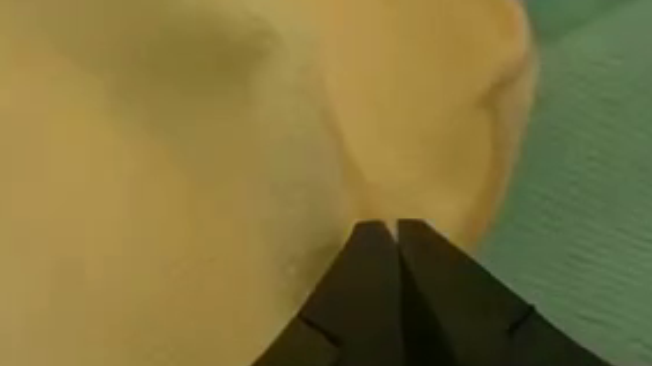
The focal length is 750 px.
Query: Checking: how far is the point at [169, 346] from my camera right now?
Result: About 14.3 centimetres.
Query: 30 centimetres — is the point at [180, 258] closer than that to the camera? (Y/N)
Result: Y
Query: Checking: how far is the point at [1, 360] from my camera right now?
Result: It's 14.3 centimetres away.
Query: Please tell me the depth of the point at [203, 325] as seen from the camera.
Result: I'd say 14.3 centimetres.
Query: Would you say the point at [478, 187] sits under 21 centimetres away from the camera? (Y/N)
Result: Y
